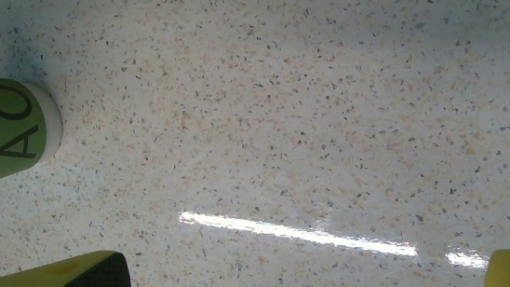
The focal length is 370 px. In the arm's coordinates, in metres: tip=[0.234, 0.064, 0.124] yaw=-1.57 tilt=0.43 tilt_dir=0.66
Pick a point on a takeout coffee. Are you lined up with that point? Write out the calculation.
Takeout coffee: pixel (18, 129)
Where the gripper would land: (360, 169)
Gap right in the image ~ -0.215 m
Gap up in the image ~ 0.022 m
Image right, in the arm's axes = (cos(yaw), sin(yaw)) = (cos(-1.57), sin(-1.57)) = (0.001, -1.000)
Image up, in the arm's axes = (-sin(yaw), cos(yaw)) = (1.000, 0.001)
Move = gap right * image right + gap up * image up = -0.215 * (0.001, -1.000) + 0.022 * (1.000, 0.001) = (0.022, 0.215) m
Target = tip + move = (0.234, 0.064) + (0.022, 0.215) = (0.256, 0.279) m
Length of the move = sqrt(0.022**2 + 0.215**2) = 0.216 m
Lined up (within 0.02 m)? 0.216 >= 0.02, so no
